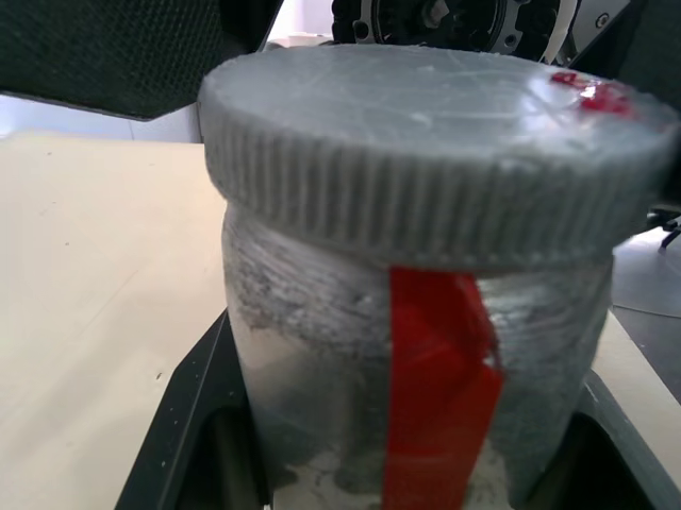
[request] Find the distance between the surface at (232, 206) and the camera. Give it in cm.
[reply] 6 centimeters
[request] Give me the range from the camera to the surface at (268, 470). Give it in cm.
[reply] 6 centimeters
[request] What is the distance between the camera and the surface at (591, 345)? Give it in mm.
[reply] 62 millimeters
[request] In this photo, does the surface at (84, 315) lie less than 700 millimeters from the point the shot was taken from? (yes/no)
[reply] yes
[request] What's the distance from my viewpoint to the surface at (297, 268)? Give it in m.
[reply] 0.06 meters
